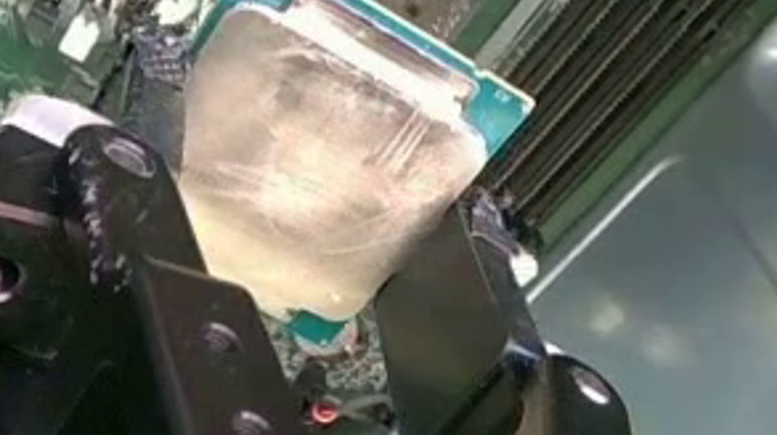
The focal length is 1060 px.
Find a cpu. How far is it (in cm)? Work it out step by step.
Position in the image: (332, 133)
Endpoints: (187, 73), (429, 222)
Size in pixels = √((429 - 187)² + (222 - 73)²) = 284 px
Physical size ≈ 4.1 cm
Distance from the camera = focal length · physical size / size in pixels = 1060 · 4.1 / 284 = 15.3 cm
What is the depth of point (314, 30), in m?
0.14
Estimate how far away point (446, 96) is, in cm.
14.1
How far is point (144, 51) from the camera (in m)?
0.14
